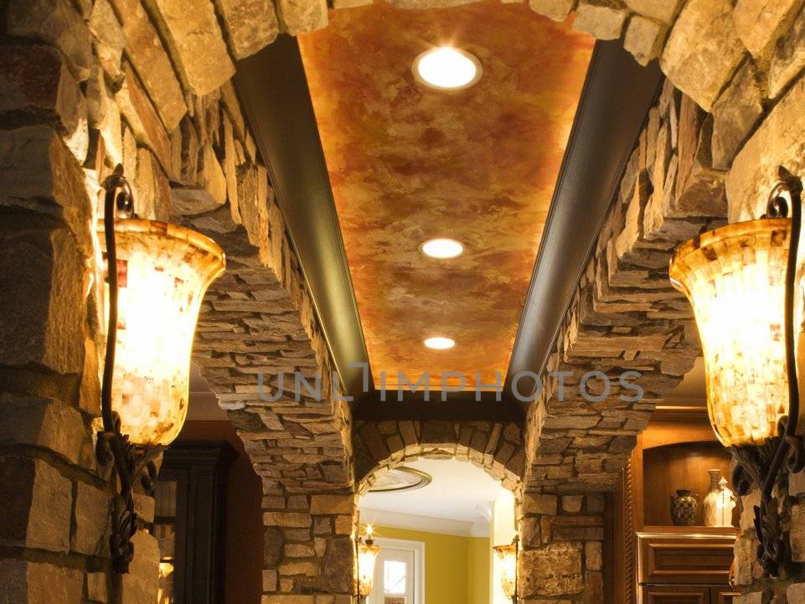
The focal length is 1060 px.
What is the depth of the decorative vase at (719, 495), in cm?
588.3
